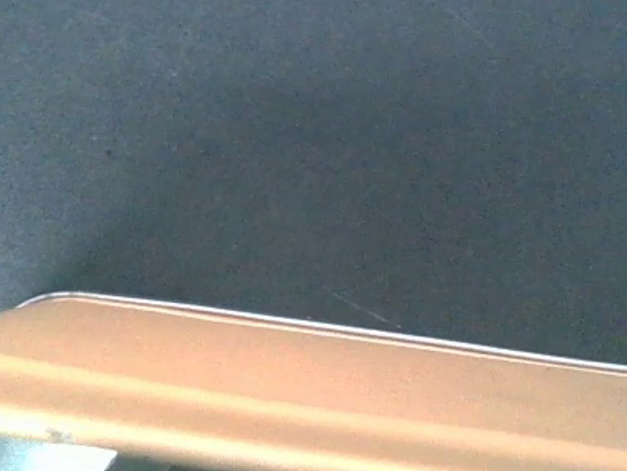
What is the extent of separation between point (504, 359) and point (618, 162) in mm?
38

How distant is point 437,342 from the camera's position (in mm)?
106

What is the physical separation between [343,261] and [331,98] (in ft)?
0.091

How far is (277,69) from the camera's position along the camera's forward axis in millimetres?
106

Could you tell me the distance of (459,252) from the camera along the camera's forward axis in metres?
0.105

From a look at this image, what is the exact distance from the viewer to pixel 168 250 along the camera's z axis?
0.108 meters

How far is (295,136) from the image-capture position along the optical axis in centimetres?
10.6

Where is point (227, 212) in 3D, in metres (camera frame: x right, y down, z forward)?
(-0.015, -0.004, 0.107)

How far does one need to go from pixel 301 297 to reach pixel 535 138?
4.7cm

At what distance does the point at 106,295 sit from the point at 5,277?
0.061ft

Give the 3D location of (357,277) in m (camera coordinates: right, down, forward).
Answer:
(0.007, 0.007, 0.106)

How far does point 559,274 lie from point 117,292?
0.074m

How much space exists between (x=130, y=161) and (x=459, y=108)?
0.057 meters

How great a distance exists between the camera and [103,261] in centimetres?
10.8

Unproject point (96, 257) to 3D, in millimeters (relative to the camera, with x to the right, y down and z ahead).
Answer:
(-38, 4, 108)

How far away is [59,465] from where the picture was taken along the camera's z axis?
0.105m

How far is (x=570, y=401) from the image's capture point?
0.251 ft

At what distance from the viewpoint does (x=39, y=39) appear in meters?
0.108
